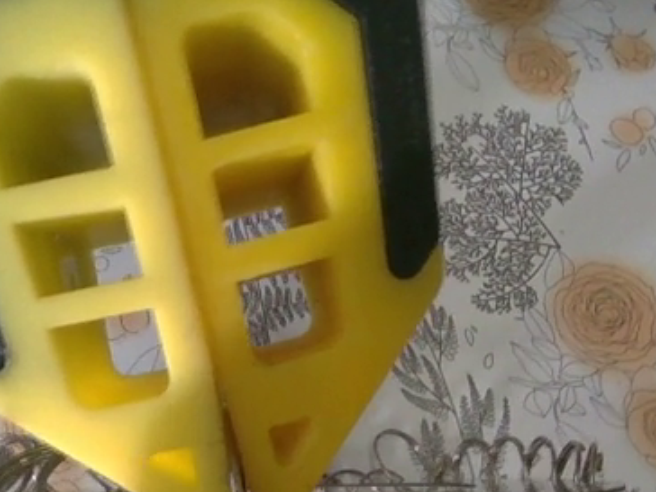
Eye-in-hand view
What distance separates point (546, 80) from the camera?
298 mm
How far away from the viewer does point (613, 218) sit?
274 mm
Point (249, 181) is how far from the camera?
71 mm
